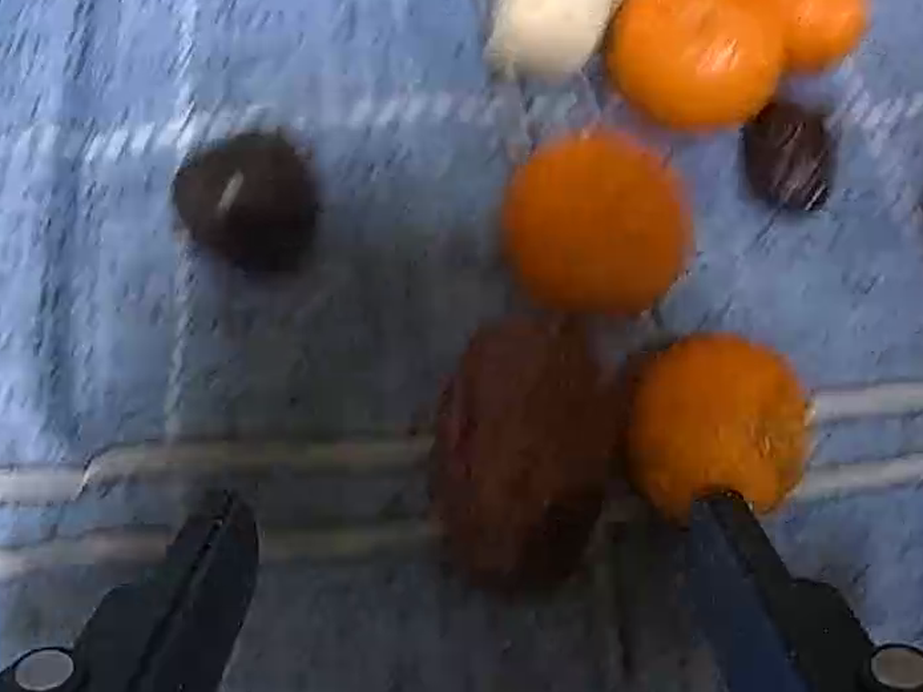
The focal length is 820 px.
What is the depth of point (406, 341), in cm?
14.5
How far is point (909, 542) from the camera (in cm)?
13.6
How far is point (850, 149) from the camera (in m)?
0.17
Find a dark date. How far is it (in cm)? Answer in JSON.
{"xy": [516, 446], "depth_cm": 11.8}
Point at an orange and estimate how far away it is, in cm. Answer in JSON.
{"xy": [714, 419], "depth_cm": 12.0}
